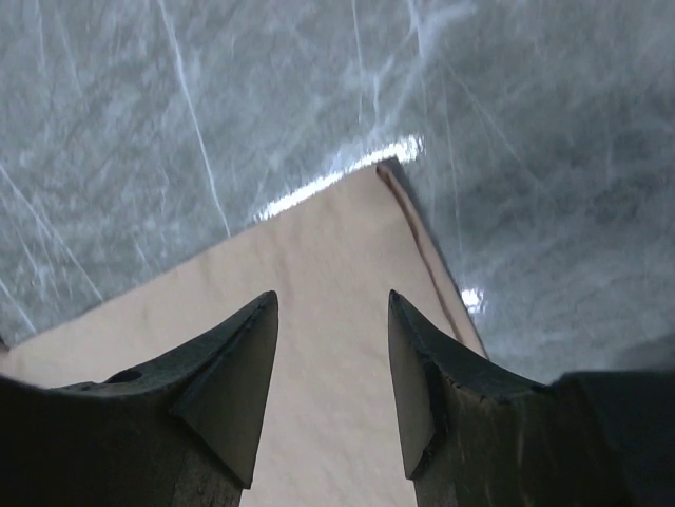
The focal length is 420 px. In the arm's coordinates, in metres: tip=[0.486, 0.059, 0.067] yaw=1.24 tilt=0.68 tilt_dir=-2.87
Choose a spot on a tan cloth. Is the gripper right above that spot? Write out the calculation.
Tan cloth: pixel (333, 254)
Where the gripper would land: (381, 258)
Offset right in the image ≈ -0.024 m
Offset up in the image ≈ -0.001 m
Image right, in the arm's axes = (cos(yaw), sin(yaw)) = (cos(1.24), sin(1.24)) = (0.325, 0.946)
Image up, in the arm's axes = (-sin(yaw), cos(yaw)) = (-0.946, 0.325)
Move = offset right × image right + offset up × image up = -0.024 × (0.325, 0.946) + (-0.001) × (-0.946, 0.325) = (-0.007, -0.023) m
New position = tip + move = (0.486, 0.059) + (-0.007, -0.023) = (0.479, 0.036) m
Length of the move = √((-0.007)² + (-0.023)²) = 0.024 m
Lined up (within 0.02 m)? 0.024 ≥ 0.02, so no
